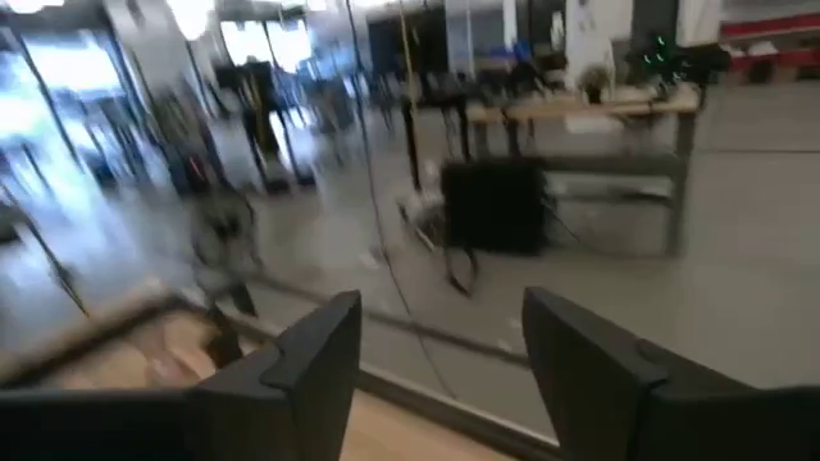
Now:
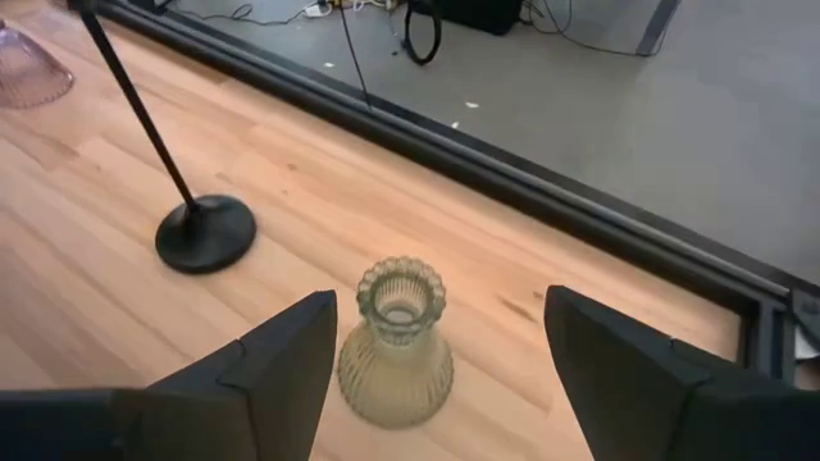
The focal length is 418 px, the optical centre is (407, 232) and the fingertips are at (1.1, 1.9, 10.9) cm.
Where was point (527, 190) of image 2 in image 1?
[545, 454]
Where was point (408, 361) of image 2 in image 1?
out of view
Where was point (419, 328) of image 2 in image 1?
out of view
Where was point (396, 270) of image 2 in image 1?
out of view
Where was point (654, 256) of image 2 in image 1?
out of view
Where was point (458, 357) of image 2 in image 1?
out of view
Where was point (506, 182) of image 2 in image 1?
[532, 449]
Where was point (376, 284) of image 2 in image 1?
out of view
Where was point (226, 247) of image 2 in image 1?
out of view
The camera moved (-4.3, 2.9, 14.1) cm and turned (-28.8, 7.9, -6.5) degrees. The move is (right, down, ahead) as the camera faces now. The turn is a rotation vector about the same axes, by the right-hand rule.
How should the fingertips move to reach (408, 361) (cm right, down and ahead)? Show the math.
Match in image 1: out of view, so can't triangulate
Depth by eye ≈ 21.6 cm
Right of the camera = (x - centre x) × depth / focal length = (408 - 407) × 21.6 / 418 = 0.1 cm
Down from the camera = (y - centre y) × depth / focal length = (361 - 232) × 21.6 / 418 = 6.7 cm
From the fingertips = (right, down, depth) - fingertips = (0.1, 6.7, 21.6) - (1.1, 1.9, 10.9) = (-1.0, 4.8, 10.7) cm
If I closed now, would that point be between the fingertips? no
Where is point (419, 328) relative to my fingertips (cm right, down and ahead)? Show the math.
Match in image 1: out of view, so can't triangulate
Depth by eye ≈ 17.8 cm
Right of the camera = (x - centre x) × depth / focal length = (419 - 407) × 17.8 / 418 = 0.5 cm
Down from the camera = (y - centre y) × depth / focal length = (328 - 232) × 17.8 / 418 = 4.1 cm
From the fingertips = (right, down, depth) - fingertips = (0.5, 4.1, 17.8) - (1.1, 1.9, 10.9) = (-0.6, 2.2, 6.9) cm
If I closed now, would that point be between the fingertips? no
